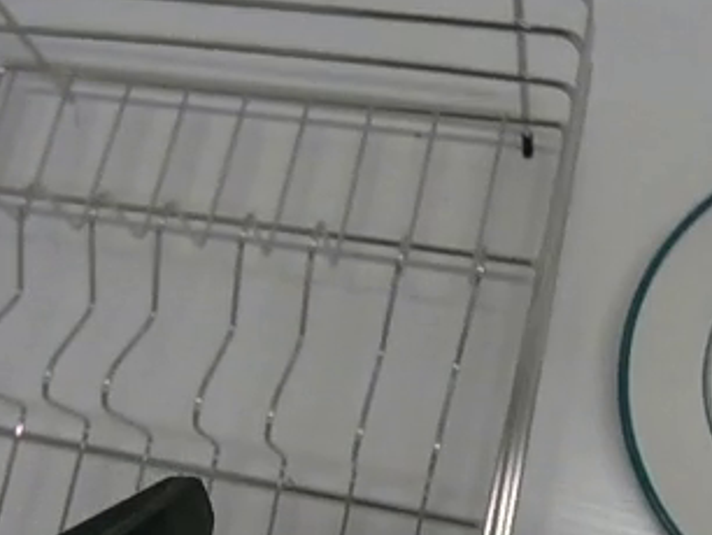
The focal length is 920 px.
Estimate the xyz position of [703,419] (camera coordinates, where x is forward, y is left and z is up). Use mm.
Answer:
(353, -141, -61)

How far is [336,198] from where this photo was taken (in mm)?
433

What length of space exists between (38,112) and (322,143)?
0.152m

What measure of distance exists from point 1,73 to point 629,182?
0.324 m

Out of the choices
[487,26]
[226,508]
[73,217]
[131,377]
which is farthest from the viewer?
[73,217]

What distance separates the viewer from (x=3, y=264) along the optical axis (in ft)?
1.546

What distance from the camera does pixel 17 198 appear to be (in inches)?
18.97

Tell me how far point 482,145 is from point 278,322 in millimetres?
122

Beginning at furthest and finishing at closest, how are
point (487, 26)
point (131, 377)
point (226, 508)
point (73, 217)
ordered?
point (73, 217)
point (131, 377)
point (226, 508)
point (487, 26)

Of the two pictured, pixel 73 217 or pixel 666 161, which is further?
pixel 73 217

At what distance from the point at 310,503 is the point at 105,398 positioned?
11.0cm

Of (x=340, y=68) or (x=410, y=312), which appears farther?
(x=340, y=68)

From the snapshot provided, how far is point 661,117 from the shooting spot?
40.2 centimetres

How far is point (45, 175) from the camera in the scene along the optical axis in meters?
0.482

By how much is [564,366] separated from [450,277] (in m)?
0.065

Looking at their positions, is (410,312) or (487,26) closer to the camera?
(487,26)

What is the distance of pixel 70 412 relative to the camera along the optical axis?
431mm

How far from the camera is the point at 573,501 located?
35.7 cm

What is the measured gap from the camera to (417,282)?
408mm

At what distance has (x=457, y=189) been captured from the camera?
0.418 metres

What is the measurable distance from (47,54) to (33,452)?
20.5 centimetres

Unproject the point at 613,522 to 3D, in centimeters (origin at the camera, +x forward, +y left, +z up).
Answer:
(35.0, -10.3, -10.2)

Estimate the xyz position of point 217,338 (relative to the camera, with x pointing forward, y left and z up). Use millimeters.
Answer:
(425, 61, -33)
